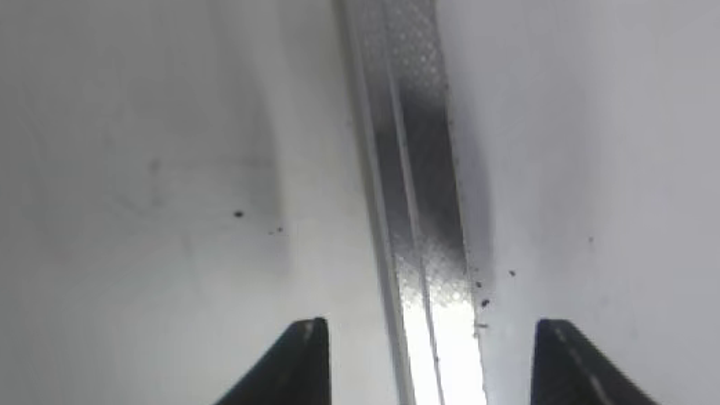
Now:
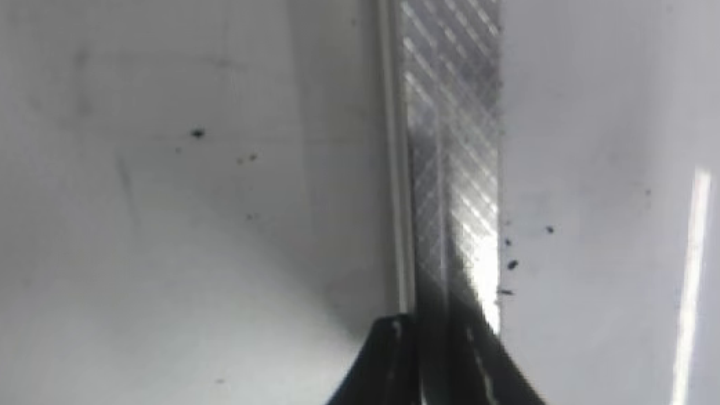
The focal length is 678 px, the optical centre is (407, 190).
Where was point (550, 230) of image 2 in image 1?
[513, 273]
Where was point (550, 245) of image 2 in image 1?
[514, 284]
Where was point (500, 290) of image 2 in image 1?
[477, 324]
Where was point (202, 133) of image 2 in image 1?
[242, 214]
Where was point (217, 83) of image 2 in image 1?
[247, 176]
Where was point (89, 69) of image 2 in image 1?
[158, 173]
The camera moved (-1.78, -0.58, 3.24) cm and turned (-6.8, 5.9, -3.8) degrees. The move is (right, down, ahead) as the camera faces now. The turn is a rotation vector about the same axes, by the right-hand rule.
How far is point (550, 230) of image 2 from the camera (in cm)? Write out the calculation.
In image 1: (513, 273)
Lens distortion: small
With the camera's turn undone = (513, 273) rotated by (6.8, -5.9, 3.8) degrees = (439, 196)
Shift in x = 439 − 550 = -111 px
Pixels from centre = 439 − 407 = 32 px
Depth = (focal length × move right − pixels from centre × move ahead) ÷ shift = (678 × (-1.78) − 32 × 3.24) ÷ (-111) = (-1206.84 − 103.68) ÷ (-111) = -1310.52 ÷ (-111) = 11.8 cm
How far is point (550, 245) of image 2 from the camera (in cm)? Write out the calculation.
In image 1: (514, 284)
Lens distortion: small
With the camera's turn undone = (514, 284) rotated by (6.8, -5.9, 3.8) degrees = (439, 207)
Shift in x = 439 − 550 = -111 px
Pixels from centre = 439 − 407 = 32 px
Depth = (focal length × move right − pixels from centre × move ahead) ÷ shift = (678 × (-1.78) − 32 × 3.24) ÷ (-111) = (-1206.84 − 103.68) ÷ (-111) = -1310.52 ÷ (-111) = 11.8 cm
